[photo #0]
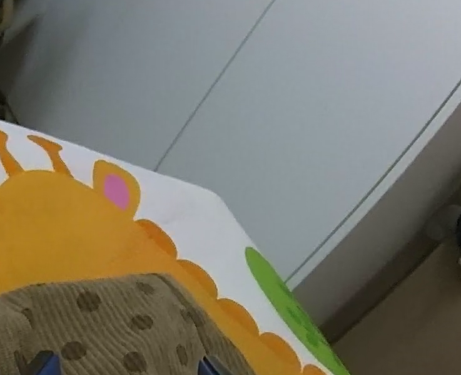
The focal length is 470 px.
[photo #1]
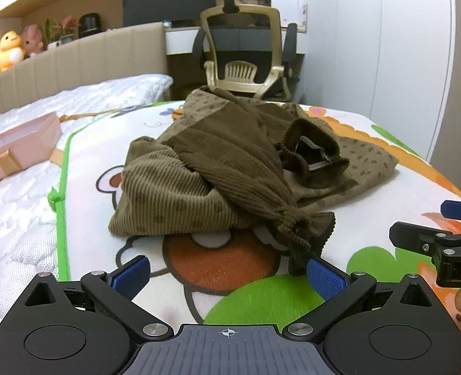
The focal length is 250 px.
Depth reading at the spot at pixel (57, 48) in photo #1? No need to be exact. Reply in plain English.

Close to 1.12 m.

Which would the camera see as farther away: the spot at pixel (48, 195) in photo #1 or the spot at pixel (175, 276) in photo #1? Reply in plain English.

The spot at pixel (48, 195) in photo #1 is further.

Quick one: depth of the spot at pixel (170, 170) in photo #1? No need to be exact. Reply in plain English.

I'd estimate 0.21 m.

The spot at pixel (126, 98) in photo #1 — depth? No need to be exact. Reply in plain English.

It's about 0.78 m away.

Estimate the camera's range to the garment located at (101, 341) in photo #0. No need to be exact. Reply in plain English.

0.16 m from the camera.

